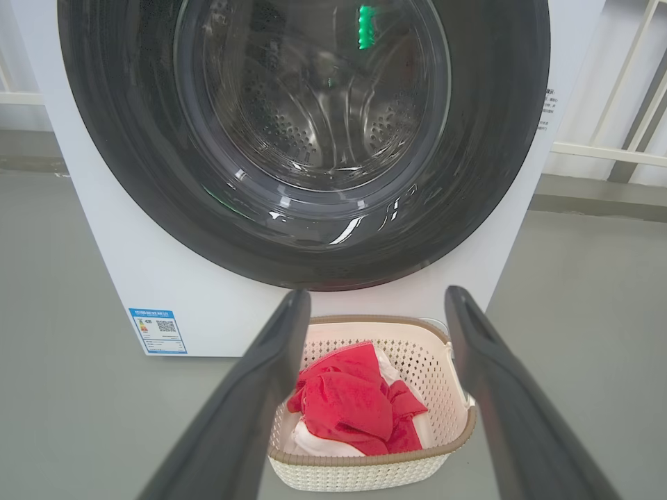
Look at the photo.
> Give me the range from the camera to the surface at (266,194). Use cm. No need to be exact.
46 centimeters
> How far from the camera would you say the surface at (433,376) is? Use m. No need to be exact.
0.53 meters
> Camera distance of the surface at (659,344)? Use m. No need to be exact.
0.67 meters
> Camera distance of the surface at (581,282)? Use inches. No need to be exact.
33 inches
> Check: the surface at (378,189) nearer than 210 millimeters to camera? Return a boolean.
false
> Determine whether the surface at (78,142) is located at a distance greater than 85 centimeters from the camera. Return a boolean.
false
